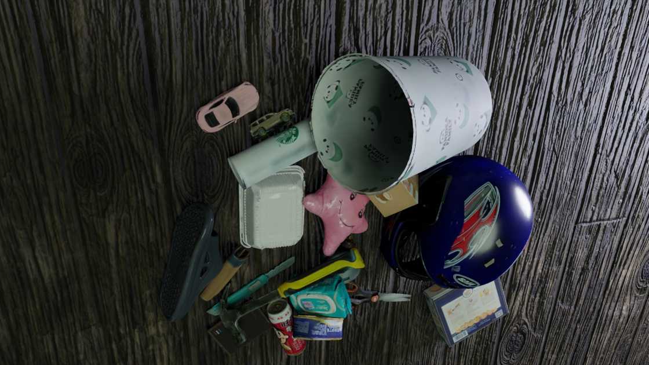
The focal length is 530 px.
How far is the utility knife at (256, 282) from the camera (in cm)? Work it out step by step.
Opposite edges: (209, 314), (295, 259)
True span parallel to the image plane ≈ 22.0 cm
Span in the image = √((295 − 209)² + (314 − 259)²) = 102 px
Distance from the camera = focal length × true span / span in the image = 530 × 22.0 / 102 = 114.3 cm
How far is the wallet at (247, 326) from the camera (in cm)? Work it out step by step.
Opposite edges: (215, 342), (264, 313)
True span parallel to the image plane ≈ 12.7 cm
Span in the image = √((264 − 215)² + (342 − 313)²) = 57 px
Distance from the camera = focal length × true span / span in the image = 530 × 12.7 / 57 = 118.1 cm
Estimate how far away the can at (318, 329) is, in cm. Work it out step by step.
Opposite edges: (292, 326), (342, 329)
True span parallel to the image plane ≈ 11.1 cm
Span in the image = √((342 − 292)² + (329 − 326)²) = 50 px
Distance from the camera = focal length × true span / span in the image = 530 × 11.1 / 50 = 117.7 cm
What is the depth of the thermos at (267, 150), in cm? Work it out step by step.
Opposite edges: (233, 174), (312, 135)
True span parallel to the image plane ≈ 16.4 cm
Span in the image = √((312 − 233)² + (174 − 135)²) = 88 px
Distance from the camera = focal length × true span / span in the image = 530 × 16.4 / 88 = 98.8 cm
